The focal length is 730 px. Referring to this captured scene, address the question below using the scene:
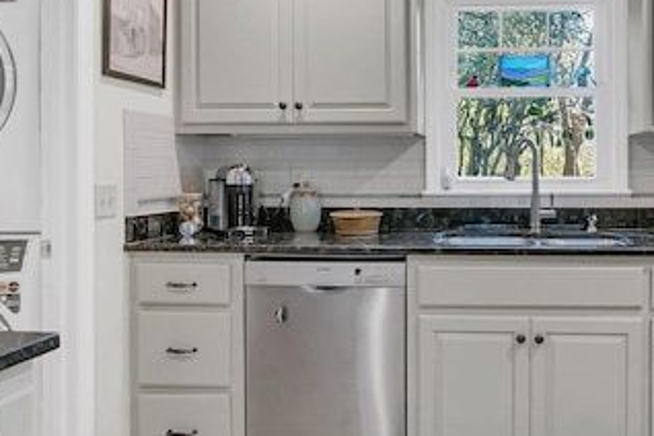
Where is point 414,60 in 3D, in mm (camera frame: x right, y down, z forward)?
(375, -669, 3093)

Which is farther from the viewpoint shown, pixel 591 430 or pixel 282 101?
pixel 282 101

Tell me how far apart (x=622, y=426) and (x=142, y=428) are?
1809 millimetres

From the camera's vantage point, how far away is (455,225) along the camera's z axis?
3337 mm

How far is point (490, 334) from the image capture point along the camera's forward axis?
105 inches

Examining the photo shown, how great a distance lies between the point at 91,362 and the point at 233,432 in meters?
0.59

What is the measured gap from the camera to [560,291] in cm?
261

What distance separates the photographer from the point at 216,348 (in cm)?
290

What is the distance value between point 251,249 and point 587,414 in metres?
1.39

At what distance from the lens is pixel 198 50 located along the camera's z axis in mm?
3250

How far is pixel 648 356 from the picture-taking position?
2.55 meters

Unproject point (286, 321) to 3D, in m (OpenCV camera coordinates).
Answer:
(-0.14, 0.39, 2.83)

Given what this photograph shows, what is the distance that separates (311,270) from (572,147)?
1412 mm

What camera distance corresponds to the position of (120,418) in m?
2.90

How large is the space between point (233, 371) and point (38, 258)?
2.60 feet

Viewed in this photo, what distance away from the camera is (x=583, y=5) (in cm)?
327

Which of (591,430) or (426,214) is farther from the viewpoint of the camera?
(426,214)

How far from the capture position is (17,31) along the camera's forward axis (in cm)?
259

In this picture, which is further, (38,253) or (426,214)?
(426,214)

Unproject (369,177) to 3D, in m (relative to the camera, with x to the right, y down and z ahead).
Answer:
(0.20, -0.19, 3.44)

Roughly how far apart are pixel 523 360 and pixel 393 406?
518 millimetres
